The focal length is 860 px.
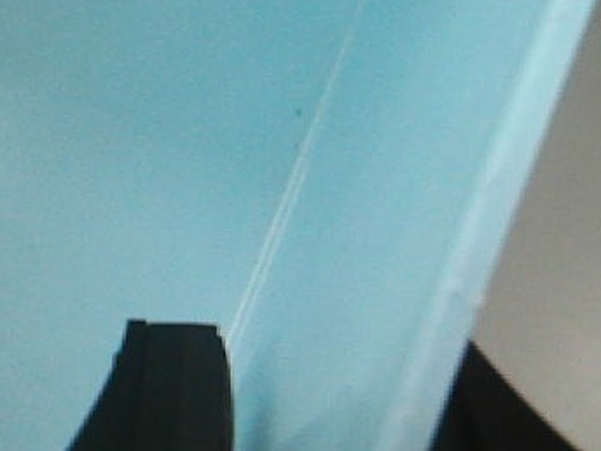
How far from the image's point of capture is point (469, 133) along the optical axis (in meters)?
0.107

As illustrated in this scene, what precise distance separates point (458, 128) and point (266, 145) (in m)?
0.081

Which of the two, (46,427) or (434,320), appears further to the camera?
(46,427)

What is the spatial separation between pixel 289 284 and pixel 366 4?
0.209ft

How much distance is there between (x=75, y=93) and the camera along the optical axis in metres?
0.181

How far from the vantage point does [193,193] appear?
186mm

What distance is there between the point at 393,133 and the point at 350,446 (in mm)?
66

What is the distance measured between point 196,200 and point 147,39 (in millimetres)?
36

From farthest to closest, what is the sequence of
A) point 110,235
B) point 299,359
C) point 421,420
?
point 110,235 > point 299,359 > point 421,420

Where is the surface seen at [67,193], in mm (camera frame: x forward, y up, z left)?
(182, 7, 49)

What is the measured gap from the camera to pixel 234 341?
0.190 m

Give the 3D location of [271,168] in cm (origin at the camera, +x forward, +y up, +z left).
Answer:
(18.9, 1.2, 0.6)

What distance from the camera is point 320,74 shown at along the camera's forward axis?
0.189 meters

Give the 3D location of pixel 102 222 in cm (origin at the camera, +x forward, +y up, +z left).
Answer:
(18.4, 0.1, 4.2)

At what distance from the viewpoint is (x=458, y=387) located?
9.3cm

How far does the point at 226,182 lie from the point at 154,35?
0.035 metres

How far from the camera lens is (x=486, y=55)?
0.372 feet

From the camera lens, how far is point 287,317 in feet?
0.536

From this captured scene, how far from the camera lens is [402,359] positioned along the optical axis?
0.295ft

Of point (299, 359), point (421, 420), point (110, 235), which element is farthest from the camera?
point (110, 235)

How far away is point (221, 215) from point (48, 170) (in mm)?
37

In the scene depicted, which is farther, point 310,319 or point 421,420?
point 310,319

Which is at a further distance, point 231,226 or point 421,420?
point 231,226
